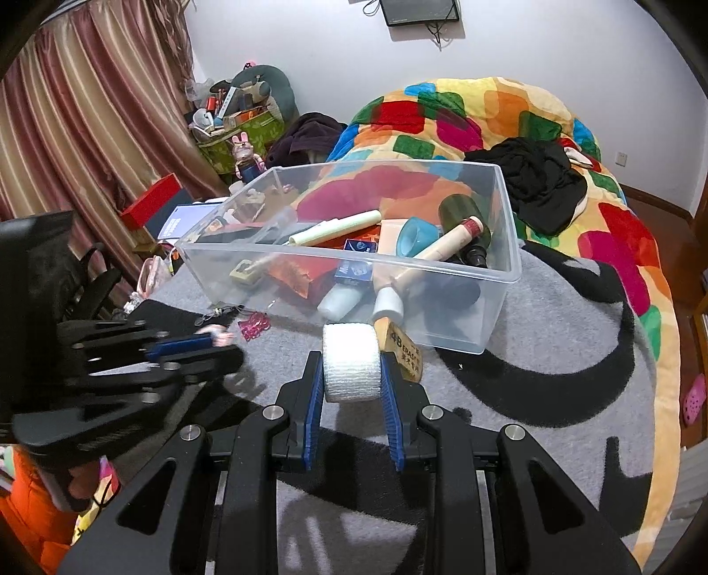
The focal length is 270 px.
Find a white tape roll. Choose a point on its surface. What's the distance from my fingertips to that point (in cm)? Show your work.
Where the fingertips would meet: pixel (350, 369), depth ≈ 12.9 cm
White tape roll: pixel (350, 346), depth ≈ 11.5 cm
Ahead = object depth - fingertip depth = 11.5 - 12.9 = -1.4 cm
Right of the fingertips ≈ 0.0 cm
Down from the fingertips ≈ -1.4 cm
Straight-line distance = √(ahead² + right² + down²) = √((-1.4)² + 0.0² + (-1.4)²) = 2.0 cm
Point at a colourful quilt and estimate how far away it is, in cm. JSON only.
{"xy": [438, 118], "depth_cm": 61.2}
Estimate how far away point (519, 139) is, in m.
0.500
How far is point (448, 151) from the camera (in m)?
0.609
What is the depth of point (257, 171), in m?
1.052
